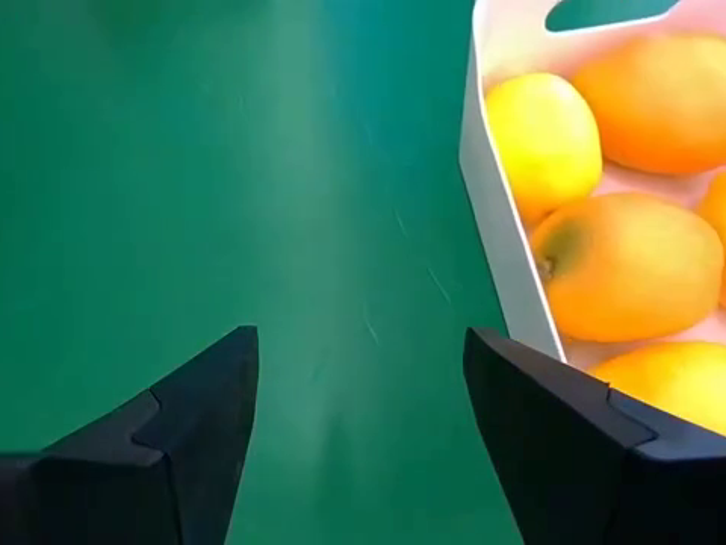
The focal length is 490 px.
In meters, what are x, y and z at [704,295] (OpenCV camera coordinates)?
(0.116, 0.008, 0.173)

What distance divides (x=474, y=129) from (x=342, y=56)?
0.11 metres

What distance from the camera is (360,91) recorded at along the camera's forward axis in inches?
10.72

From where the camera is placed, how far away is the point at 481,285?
9.02 inches

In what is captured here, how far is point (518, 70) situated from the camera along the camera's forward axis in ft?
0.75

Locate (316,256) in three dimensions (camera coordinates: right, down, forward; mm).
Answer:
(-23, -8, 235)

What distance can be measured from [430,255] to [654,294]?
9.4 centimetres

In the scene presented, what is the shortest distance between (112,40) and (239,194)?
0.14 metres

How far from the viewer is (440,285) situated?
0.23 meters

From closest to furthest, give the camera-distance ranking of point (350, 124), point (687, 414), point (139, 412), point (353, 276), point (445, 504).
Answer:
point (139, 412)
point (687, 414)
point (445, 504)
point (353, 276)
point (350, 124)

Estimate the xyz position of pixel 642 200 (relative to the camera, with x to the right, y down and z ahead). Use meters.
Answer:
(0.098, -0.025, 0.179)

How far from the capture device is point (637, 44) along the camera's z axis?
0.22 meters

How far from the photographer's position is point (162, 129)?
0.868ft

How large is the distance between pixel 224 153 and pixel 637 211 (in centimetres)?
19.3

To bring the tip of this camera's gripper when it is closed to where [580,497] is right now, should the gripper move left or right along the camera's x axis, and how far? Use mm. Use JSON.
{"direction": "right", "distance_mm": 28}

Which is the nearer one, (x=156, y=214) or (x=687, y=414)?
(x=687, y=414)

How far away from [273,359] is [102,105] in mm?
183

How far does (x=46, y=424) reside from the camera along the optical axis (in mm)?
206

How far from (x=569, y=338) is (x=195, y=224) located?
0.18 m

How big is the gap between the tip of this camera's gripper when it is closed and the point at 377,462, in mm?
109

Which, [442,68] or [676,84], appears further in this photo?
[442,68]

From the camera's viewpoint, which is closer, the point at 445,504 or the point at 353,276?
the point at 445,504

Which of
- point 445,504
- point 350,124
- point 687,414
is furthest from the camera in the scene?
point 350,124

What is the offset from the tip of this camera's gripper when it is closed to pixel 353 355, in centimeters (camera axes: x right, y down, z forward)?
(-0.8, 1.8, 10.8)

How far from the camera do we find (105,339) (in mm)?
220

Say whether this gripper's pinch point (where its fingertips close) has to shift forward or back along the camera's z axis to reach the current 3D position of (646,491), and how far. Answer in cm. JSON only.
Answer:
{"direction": "back", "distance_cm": 5.0}

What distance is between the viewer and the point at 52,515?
0.114ft
